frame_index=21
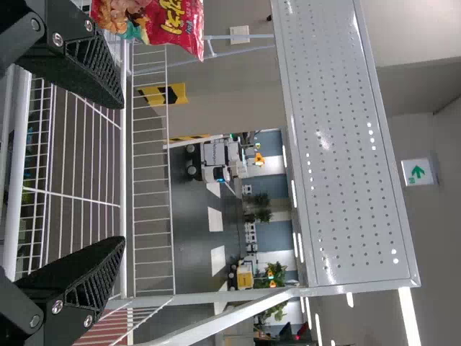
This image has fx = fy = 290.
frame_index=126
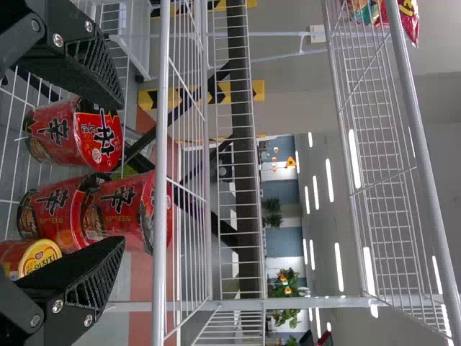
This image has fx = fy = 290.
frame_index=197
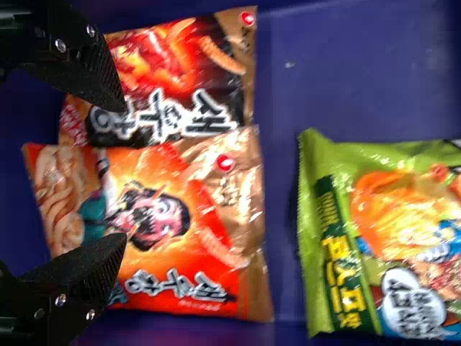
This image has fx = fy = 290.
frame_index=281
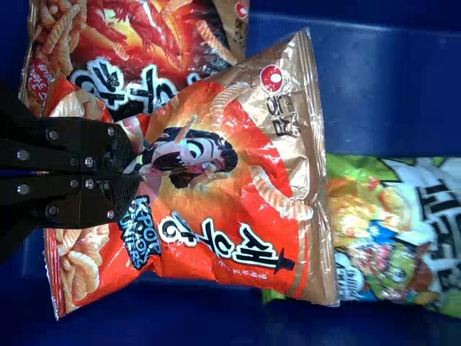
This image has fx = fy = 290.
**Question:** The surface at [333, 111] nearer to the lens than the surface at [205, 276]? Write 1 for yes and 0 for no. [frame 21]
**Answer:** 1

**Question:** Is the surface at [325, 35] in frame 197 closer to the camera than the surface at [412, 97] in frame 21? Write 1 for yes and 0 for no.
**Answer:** 1

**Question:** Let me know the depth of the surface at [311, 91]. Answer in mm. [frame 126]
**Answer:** 1726mm

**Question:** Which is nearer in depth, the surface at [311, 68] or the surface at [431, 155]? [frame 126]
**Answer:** the surface at [311, 68]

